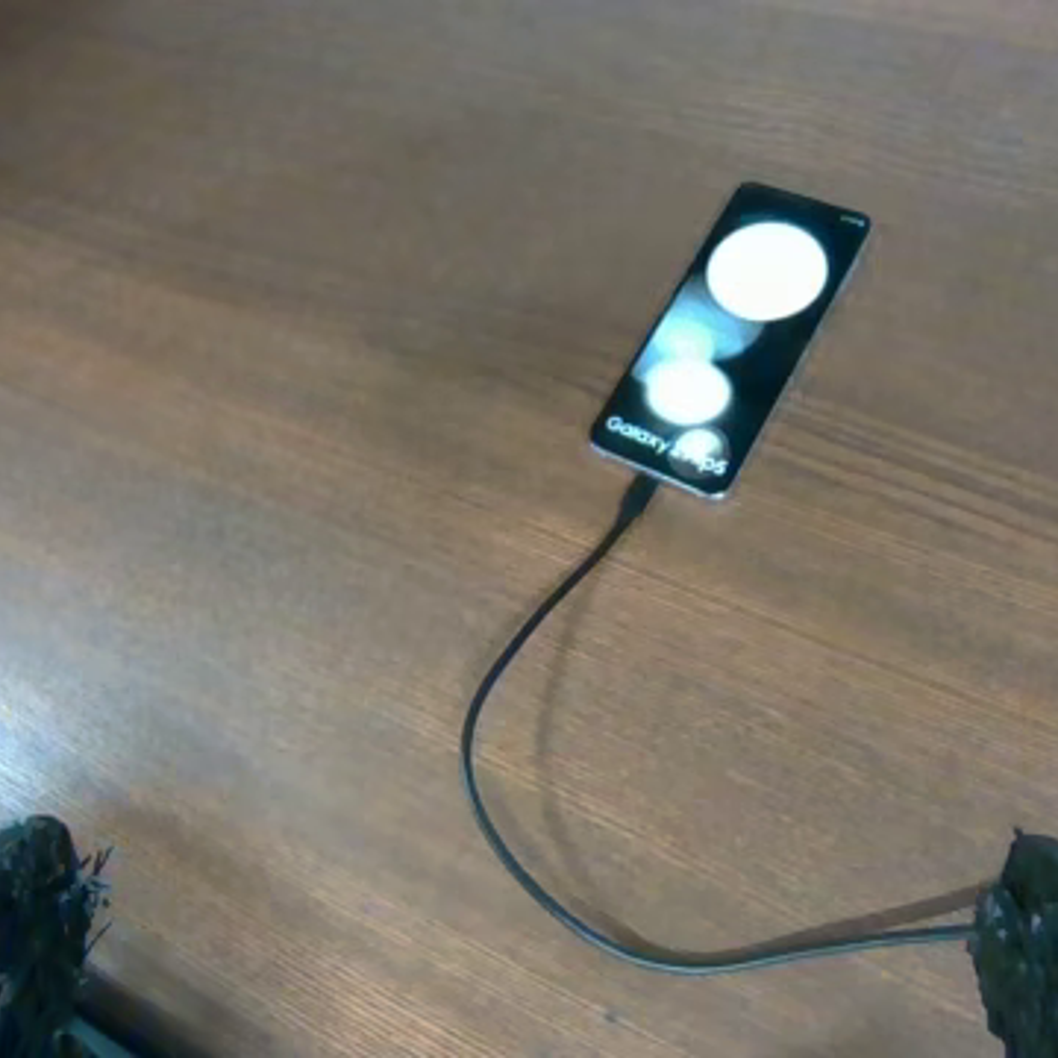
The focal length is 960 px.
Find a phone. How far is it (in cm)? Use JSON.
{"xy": [692, 398], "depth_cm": 44.4}
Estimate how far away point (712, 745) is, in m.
0.385
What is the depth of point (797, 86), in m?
0.515
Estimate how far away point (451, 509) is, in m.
0.451
